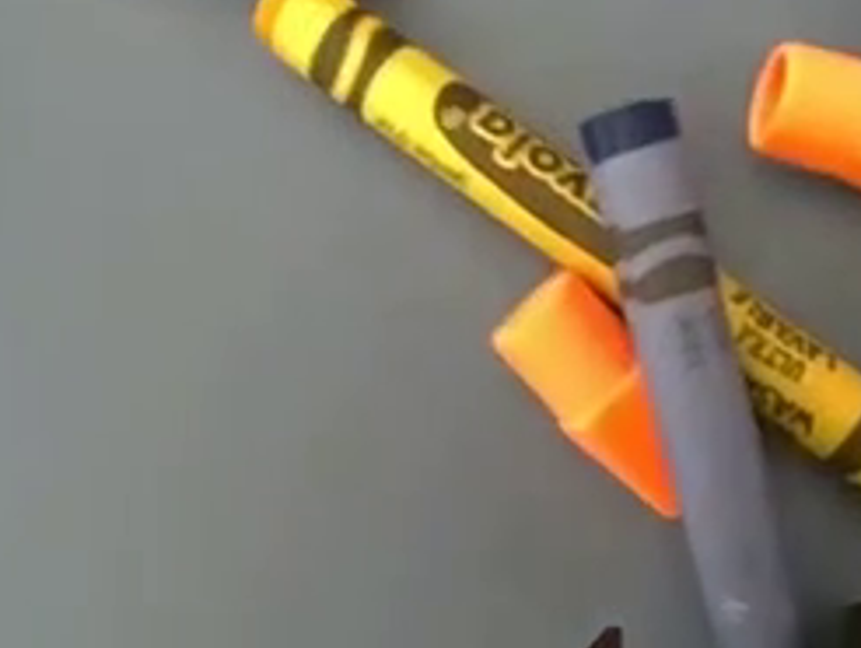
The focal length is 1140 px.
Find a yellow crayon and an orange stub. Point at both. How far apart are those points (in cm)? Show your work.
Yellow crayon: pixel (785, 376), depth ≈ 10.3 cm
Orange stub: pixel (586, 383), depth ≈ 10.4 cm
Offset in the image plane ≈ 1.8 cm
Depth offset = 10.4 - 10.3 = 0.1 cm
Distance = √(offset in the image plane² + depth offset²) = √(1.8² + 0.1²) = 1.8 cm
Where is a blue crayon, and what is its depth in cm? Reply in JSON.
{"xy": [726, 541], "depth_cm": 10.3}
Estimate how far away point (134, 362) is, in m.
0.12
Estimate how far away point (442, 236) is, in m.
0.11
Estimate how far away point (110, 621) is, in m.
0.12
